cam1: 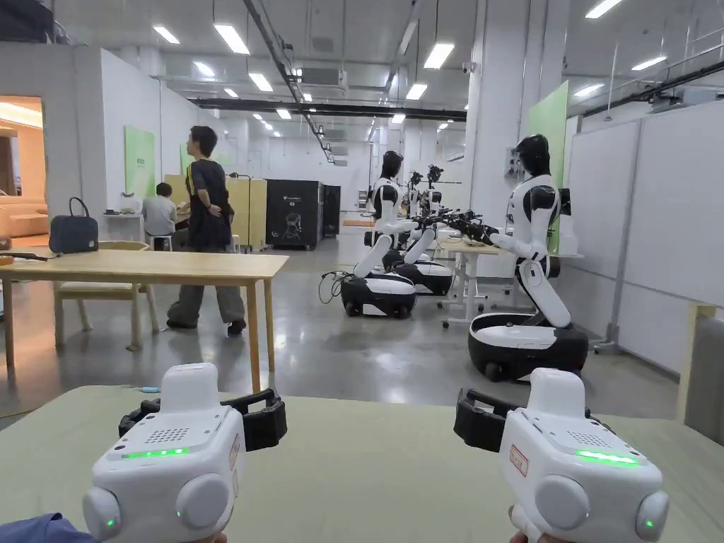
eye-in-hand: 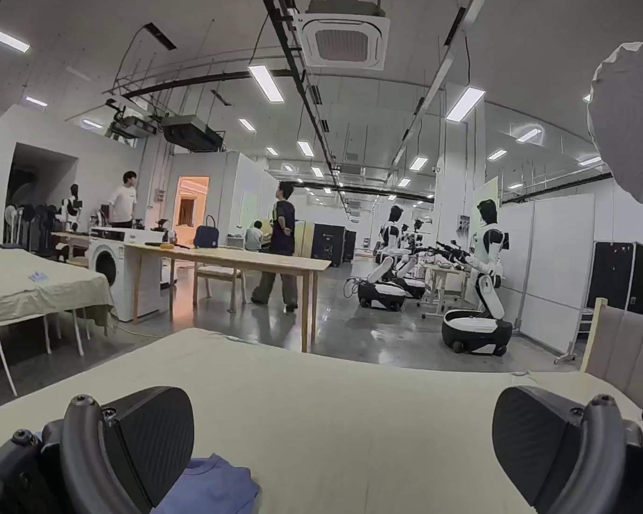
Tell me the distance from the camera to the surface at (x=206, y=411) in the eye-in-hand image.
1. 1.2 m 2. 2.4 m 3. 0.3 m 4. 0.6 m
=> 4
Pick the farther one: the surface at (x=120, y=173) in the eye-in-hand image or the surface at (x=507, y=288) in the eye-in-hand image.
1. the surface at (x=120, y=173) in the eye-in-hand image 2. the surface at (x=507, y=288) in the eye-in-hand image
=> 1
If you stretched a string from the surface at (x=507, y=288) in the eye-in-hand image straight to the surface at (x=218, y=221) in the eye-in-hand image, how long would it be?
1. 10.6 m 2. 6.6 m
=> 2
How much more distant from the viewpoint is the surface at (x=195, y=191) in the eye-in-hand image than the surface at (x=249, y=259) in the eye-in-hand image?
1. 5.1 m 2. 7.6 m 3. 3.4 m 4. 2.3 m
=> 1
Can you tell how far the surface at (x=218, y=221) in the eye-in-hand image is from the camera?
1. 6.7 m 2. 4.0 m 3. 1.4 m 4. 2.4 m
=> 1
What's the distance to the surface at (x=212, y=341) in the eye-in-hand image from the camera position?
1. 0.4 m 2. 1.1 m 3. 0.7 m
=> 2
